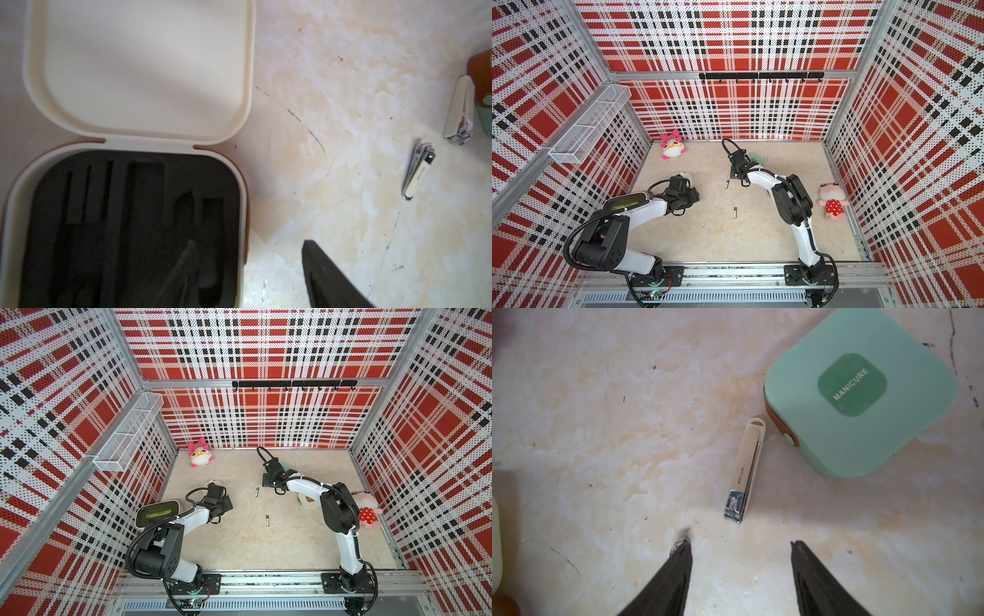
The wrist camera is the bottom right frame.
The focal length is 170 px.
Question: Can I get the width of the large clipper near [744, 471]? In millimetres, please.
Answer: About 19 millimetres across.

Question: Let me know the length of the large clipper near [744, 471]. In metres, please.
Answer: 0.091 metres or so.

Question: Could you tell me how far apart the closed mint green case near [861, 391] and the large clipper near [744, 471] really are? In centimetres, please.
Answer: Straight line: 10.8 centimetres.

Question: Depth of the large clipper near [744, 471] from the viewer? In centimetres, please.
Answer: It's roughly 15.7 centimetres from the lens.

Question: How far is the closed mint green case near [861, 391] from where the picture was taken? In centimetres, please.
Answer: Depth: 13.1 centimetres.

